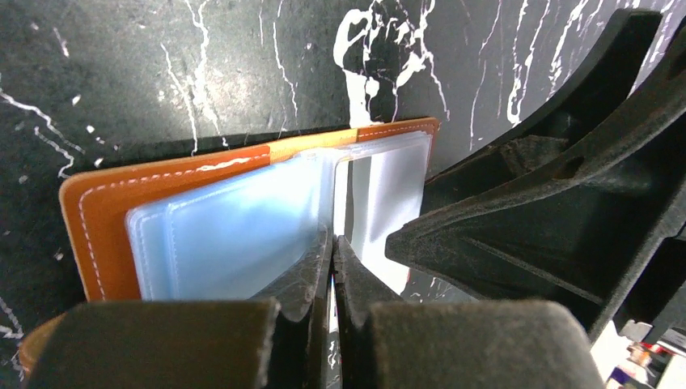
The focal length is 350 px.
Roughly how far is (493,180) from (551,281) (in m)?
0.052

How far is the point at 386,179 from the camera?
0.519 ft

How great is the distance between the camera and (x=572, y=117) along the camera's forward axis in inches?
5.43

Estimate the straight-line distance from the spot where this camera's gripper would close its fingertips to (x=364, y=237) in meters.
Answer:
0.021

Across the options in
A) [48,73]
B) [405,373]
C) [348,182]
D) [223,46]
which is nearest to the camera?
[405,373]

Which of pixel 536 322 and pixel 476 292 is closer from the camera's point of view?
pixel 536 322

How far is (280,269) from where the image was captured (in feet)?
0.439

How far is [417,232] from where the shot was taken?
0.480 ft

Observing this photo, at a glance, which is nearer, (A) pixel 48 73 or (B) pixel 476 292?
(A) pixel 48 73

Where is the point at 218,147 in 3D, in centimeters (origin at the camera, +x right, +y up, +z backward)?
(-3.9, 1.7, -11.3)

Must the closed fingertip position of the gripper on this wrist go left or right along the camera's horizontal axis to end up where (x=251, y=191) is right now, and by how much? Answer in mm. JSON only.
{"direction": "left", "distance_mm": 25}

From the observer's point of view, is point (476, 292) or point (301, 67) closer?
point (301, 67)

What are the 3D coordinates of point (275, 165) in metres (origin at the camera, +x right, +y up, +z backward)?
(-0.021, 0.011, -0.121)

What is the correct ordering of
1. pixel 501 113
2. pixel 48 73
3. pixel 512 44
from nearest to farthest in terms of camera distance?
1. pixel 48 73
2. pixel 512 44
3. pixel 501 113

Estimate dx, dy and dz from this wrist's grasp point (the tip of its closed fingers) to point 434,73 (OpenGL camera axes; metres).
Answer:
(0.049, 0.077, -0.016)

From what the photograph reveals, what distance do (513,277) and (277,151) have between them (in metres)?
0.102

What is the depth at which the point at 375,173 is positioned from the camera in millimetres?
152

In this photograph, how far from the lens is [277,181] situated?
121mm

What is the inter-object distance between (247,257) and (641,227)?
0.122m

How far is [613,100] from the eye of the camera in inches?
5.12

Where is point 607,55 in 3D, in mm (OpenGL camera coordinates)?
(98, 52, -125)

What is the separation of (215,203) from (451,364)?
0.291 feet

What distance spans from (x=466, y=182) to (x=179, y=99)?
128 millimetres

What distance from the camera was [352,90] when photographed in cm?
13.9

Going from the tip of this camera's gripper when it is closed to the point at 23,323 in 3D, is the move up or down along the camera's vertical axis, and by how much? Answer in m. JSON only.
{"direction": "down", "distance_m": 0.018}

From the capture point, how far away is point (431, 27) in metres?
0.152
